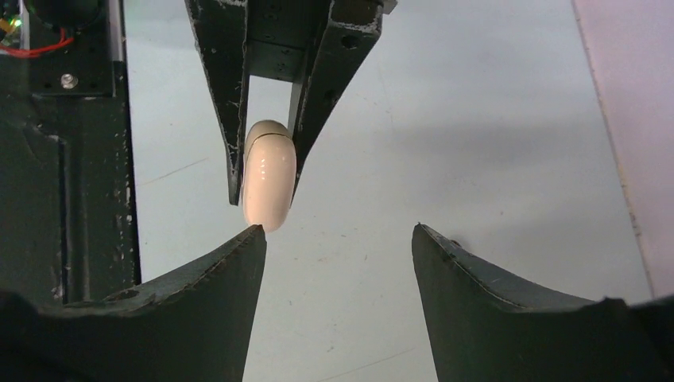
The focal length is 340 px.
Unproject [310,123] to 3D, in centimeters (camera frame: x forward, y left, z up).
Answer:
(17.0, 1.5, 3.4)

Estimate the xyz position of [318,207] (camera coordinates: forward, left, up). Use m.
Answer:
(0.408, 0.026, -0.017)

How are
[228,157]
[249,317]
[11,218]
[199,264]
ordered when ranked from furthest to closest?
[11,218] → [228,157] → [249,317] → [199,264]

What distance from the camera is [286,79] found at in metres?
0.207

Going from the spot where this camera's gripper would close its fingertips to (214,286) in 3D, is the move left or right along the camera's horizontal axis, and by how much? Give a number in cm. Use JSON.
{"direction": "left", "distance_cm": 3.2}

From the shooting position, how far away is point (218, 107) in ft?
0.518

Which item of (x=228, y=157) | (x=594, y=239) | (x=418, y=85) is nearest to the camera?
(x=228, y=157)

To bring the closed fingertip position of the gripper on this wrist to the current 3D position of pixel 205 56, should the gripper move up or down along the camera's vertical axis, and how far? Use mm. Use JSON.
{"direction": "up", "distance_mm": 72}

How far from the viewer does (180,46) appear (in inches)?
15.68

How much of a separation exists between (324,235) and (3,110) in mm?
347

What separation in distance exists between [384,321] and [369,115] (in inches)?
10.16

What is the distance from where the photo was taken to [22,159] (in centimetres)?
33.1

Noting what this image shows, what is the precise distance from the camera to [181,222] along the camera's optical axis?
364 mm

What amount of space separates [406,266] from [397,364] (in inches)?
4.52

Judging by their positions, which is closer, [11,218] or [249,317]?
[249,317]

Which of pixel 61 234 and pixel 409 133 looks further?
pixel 409 133

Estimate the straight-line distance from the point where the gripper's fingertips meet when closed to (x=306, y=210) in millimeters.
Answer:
257

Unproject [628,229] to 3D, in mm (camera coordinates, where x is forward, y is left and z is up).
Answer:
(543, -463, -59)

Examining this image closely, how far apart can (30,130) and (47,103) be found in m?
0.032

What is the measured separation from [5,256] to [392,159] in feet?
1.356

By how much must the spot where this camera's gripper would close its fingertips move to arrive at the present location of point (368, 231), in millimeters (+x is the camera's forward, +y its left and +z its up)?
(270, -35, -31)

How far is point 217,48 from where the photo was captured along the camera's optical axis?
0.135m

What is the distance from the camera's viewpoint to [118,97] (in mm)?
366

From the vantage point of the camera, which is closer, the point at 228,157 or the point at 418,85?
the point at 228,157

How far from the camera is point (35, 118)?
0.340 m

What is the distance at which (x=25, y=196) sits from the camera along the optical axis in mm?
326

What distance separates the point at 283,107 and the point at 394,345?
0.316 metres
